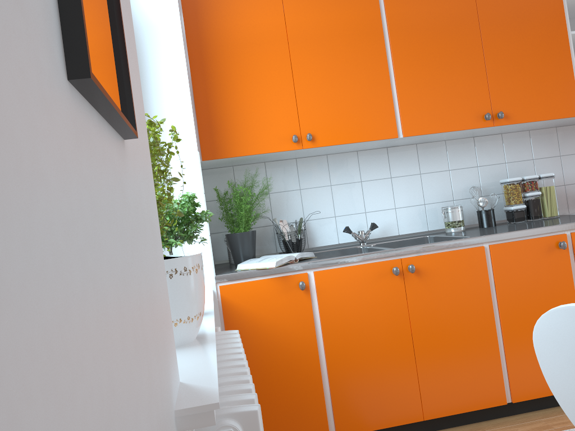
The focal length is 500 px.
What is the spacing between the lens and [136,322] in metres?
0.52

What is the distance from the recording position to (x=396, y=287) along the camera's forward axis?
228 cm

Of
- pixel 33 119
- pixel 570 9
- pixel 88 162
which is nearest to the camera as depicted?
pixel 33 119

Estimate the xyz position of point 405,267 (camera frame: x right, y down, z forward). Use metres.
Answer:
(0.61, 0.27, 2.28)

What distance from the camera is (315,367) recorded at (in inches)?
87.2

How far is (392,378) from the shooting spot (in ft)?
7.40

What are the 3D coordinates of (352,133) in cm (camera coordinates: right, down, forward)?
(42, -40, 260)

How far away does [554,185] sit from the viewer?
9.50 feet

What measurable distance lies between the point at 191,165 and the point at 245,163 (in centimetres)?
70

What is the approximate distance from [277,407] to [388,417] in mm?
511

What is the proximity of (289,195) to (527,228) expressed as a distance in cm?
125

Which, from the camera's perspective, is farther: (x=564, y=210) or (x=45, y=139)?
(x=564, y=210)

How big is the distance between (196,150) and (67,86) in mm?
1842

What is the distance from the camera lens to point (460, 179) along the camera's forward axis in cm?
305

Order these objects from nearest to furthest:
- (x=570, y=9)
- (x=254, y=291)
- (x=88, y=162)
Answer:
(x=88, y=162) < (x=254, y=291) < (x=570, y=9)

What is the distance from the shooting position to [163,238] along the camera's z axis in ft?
4.89

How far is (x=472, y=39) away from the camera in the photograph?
2.71 meters

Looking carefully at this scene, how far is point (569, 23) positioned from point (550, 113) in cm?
53

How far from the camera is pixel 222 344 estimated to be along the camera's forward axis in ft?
4.72

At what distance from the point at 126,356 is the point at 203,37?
2.32 metres

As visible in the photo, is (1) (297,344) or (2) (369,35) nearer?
(1) (297,344)

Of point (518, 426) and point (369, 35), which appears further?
point (369, 35)

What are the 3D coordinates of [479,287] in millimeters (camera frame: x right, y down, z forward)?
(966, 363, 2324)
